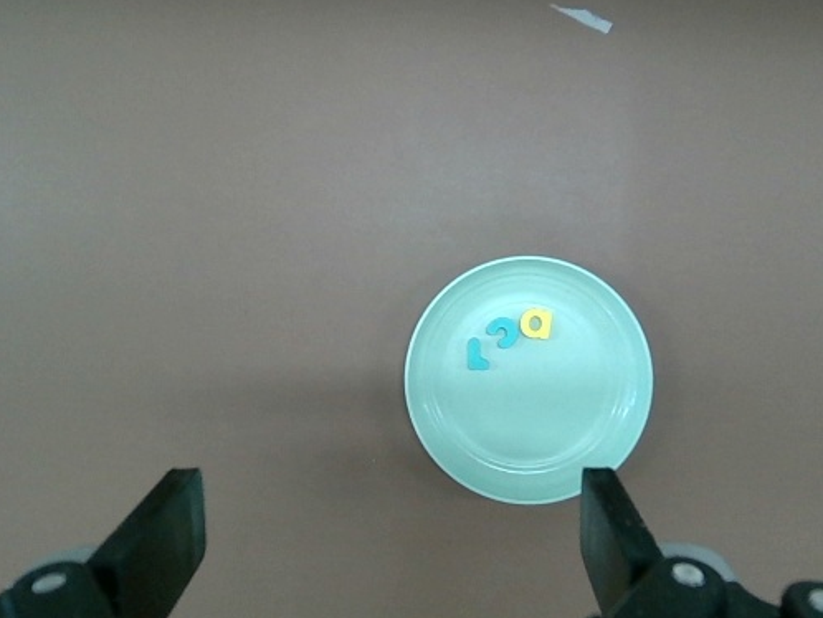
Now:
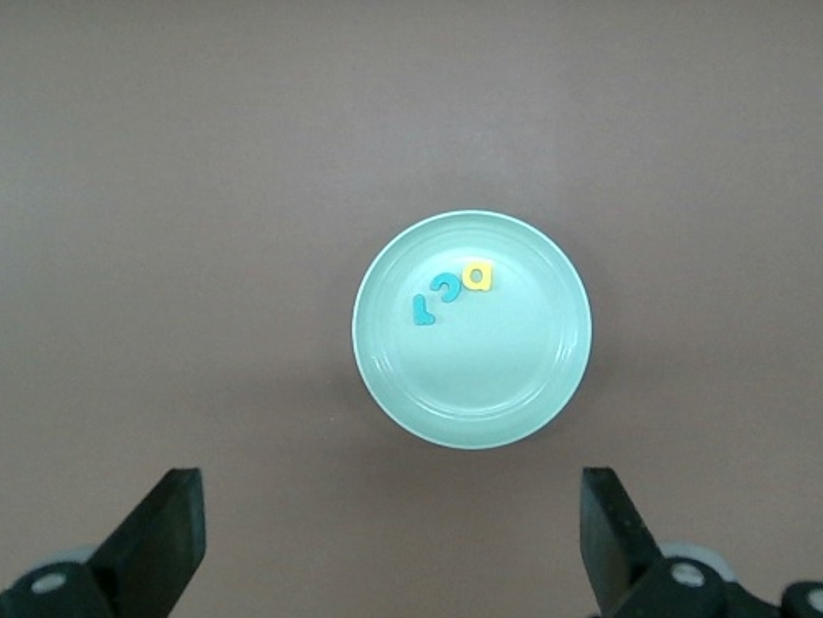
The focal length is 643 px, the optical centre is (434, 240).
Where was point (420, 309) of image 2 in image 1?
[474, 353]
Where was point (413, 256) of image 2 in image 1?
[472, 299]
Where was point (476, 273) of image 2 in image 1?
[535, 321]
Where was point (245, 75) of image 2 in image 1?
[312, 100]
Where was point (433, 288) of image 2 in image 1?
[490, 332]
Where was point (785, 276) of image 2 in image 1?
out of view
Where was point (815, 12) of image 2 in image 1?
out of view
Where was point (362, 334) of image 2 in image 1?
[414, 375]
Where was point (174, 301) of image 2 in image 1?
[221, 326]
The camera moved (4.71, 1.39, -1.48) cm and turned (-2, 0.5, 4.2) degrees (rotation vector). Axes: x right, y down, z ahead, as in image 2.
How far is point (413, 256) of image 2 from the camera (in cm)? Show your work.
Same point in image 1: (472, 299)
Lens distortion: small
Without the rotation = (472, 299) rotated by (2, -0.5, -4.2) degrees = (470, 274)
Parallax in x = 470 - 413 = 57 px
Pixels from centre = 470 - 434 = 36 px
Depth = (focal length · move right - pixels from centre · move ahead) / parallax = (643 · 4.71 - 36 · (-1.48)) / 57 = (3028.53 - (-53.28)) / 57 = 3081.81 / 57 = 54.1 cm
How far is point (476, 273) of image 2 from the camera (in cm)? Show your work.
Same point in image 1: (535, 321)
Lens distortion: small
Without the rotation = (535, 321) rotated by (2, -0.5, -4.2) degrees = (534, 291)
Parallax in x = 534 - 476 = 58 px
Pixels from centre = 534 - 434 = 100 px
Depth = (focal length · move right - pixels from centre · move ahead) / parallax = (643 · 4.71 - 100 · (-1.48)) / 58 = (3028.53 - (-148)) / 58 = 3176.53 / 58 = 54.8 cm
